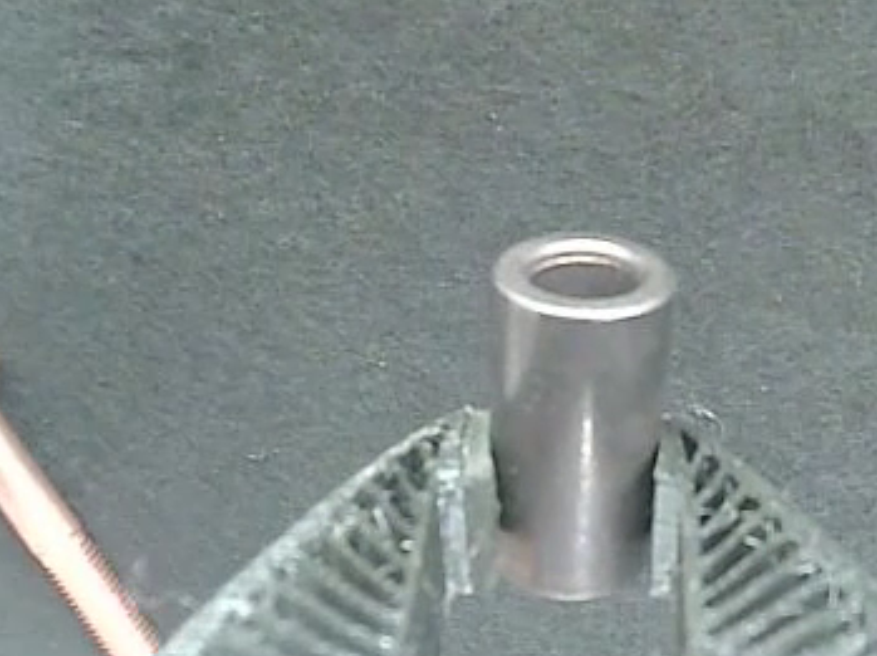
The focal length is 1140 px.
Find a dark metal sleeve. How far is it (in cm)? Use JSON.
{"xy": [581, 403], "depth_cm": 11.8}
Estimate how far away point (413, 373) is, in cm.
23.7
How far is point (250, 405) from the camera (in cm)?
23.8
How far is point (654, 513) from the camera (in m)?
0.124
